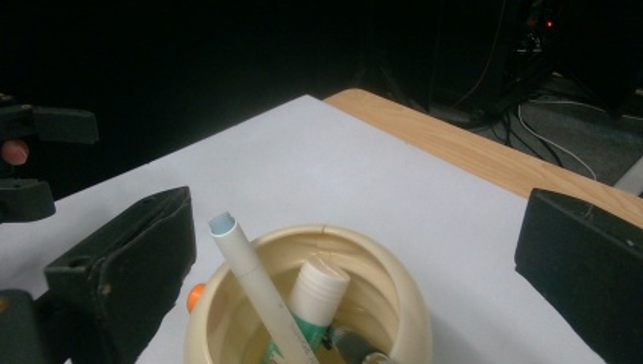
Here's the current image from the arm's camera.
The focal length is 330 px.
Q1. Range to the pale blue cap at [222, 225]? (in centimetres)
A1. 14.2cm.

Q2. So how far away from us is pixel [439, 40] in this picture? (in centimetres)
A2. 132.0cm.

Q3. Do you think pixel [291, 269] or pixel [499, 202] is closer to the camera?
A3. Pixel [291, 269].

